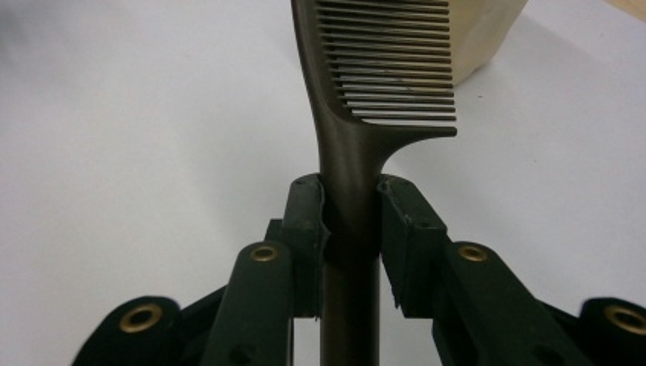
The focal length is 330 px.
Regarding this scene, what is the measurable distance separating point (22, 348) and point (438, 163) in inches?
10.24

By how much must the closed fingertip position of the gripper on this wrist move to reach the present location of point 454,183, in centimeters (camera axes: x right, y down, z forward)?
(7.5, -0.6, 9.6)

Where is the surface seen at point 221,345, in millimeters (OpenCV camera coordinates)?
(-14, 23, 47)

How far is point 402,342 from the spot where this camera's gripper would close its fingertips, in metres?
0.104

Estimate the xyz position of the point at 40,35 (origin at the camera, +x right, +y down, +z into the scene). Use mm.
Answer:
(-239, -124, 279)

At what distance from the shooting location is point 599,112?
0.227m

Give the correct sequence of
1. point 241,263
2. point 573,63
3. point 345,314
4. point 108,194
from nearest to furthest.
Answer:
1. point 241,263
2. point 345,314
3. point 108,194
4. point 573,63

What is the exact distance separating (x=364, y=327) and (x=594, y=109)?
0.791 feet

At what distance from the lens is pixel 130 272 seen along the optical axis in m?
0.193

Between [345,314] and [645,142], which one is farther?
[645,142]

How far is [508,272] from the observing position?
63mm

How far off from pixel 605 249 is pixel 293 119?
0.675 ft

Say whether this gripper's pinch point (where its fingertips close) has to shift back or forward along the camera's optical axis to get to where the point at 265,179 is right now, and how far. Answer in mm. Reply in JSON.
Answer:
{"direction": "forward", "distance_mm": 103}

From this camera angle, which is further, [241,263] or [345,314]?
[345,314]

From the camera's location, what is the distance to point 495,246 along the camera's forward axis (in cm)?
19.1

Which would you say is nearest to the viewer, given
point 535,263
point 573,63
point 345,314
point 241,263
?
point 241,263

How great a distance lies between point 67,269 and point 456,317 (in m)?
0.222

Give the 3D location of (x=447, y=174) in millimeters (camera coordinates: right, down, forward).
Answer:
(80, -5, 212)

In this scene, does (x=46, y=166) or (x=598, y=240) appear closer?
(x=598, y=240)

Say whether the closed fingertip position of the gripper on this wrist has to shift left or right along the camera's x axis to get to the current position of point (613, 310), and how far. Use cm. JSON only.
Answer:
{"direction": "right", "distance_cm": 4.2}

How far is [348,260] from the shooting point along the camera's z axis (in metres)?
0.092

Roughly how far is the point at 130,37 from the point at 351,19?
257mm

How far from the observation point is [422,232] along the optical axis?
0.071 meters

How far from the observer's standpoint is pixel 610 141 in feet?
0.712

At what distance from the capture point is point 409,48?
9.9cm

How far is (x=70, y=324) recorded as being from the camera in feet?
0.597

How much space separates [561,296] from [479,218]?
57mm
